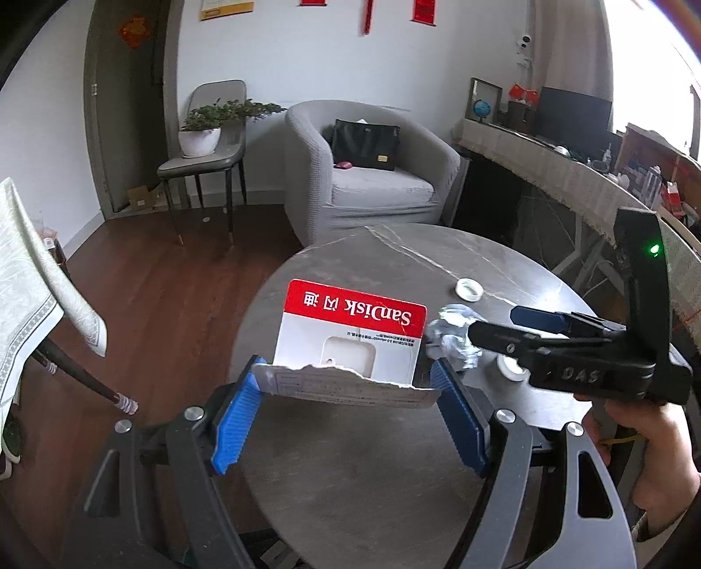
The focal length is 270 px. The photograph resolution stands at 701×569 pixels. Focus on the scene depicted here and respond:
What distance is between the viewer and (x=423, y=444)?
6.33 inches

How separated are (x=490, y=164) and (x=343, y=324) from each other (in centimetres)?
159.6

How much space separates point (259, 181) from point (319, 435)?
1.616m

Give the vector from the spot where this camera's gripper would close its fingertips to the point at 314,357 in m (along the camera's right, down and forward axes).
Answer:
(-0.017, 0.000, 0.003)

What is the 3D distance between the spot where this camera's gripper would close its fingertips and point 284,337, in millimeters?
34

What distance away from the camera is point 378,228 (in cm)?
38.4

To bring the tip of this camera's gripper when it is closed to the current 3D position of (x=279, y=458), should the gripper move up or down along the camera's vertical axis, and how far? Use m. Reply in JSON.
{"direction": "down", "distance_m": 0.074}

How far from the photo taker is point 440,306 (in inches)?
10.70

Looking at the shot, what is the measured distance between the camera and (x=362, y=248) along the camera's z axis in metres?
0.340

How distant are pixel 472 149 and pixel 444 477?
1.598 metres

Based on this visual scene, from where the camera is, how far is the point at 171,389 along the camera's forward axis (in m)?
0.646

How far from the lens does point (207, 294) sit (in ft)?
3.164

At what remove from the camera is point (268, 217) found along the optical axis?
1461 mm

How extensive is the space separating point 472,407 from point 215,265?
1209mm

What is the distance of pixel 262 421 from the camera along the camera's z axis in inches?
6.47

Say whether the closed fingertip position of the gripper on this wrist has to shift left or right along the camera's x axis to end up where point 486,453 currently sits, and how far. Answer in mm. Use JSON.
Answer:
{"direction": "right", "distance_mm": 43}

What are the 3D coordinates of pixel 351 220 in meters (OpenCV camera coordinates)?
(0.011, -0.270, 1.024)

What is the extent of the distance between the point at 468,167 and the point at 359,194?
79.4 cm

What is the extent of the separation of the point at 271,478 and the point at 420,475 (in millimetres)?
96

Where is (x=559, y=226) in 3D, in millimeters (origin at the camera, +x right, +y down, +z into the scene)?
(1161, -350, 1111)

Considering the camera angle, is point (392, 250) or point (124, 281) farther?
point (124, 281)

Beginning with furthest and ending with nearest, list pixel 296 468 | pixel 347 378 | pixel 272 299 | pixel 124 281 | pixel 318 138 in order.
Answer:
pixel 124 281
pixel 318 138
pixel 272 299
pixel 296 468
pixel 347 378

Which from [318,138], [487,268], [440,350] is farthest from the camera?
[318,138]

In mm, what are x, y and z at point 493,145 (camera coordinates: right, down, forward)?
(736, -729, 1077)

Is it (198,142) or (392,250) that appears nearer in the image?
(392,250)

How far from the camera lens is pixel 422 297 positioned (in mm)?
278

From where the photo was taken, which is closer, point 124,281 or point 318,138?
point 318,138
